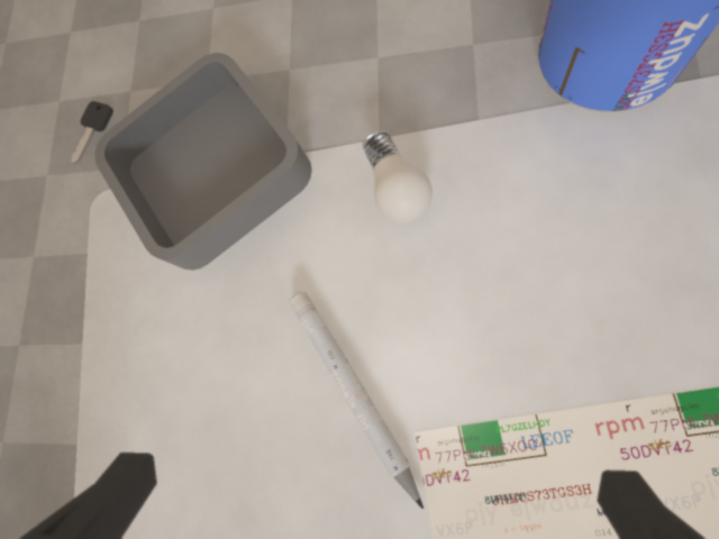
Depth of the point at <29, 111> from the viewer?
13.1 inches
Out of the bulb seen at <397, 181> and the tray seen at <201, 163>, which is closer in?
the bulb
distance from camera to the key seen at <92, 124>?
12.4 inches
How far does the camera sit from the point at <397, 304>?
9.8 inches
